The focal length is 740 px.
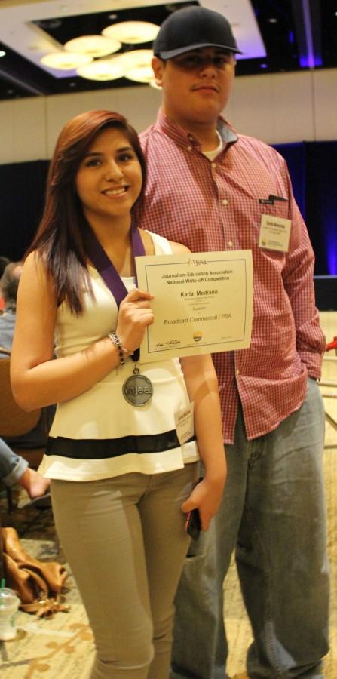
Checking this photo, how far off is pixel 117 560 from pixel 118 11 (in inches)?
360

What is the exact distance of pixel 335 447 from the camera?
4492mm

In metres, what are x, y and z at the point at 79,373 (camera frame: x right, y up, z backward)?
(-0.16, -0.06, -1.30)

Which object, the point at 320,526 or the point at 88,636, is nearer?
the point at 320,526

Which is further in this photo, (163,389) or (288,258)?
(288,258)

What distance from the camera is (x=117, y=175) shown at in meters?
1.38

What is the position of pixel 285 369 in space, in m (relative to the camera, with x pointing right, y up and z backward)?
(0.29, -0.07, -1.82)

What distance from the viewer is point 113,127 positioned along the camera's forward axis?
1406 mm

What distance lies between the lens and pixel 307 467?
72.8 inches

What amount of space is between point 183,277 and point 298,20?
9459 millimetres

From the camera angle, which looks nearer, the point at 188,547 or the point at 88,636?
the point at 188,547

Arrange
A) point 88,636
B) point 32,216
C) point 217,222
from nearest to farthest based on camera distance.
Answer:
point 217,222
point 88,636
point 32,216

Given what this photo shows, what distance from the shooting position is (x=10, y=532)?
9.44 feet

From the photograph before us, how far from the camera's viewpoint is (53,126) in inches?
540

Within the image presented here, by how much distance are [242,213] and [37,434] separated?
1.85 m

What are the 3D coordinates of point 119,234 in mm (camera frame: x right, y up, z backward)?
(-96, 207, -1450)

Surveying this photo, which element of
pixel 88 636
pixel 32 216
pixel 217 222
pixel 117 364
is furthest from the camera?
pixel 32 216

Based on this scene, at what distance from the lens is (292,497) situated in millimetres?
1839

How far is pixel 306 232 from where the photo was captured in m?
2.00

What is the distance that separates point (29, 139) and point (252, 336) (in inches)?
510

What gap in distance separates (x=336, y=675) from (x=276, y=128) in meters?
11.7

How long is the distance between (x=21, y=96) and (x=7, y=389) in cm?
1168

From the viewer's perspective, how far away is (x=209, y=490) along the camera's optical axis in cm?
146
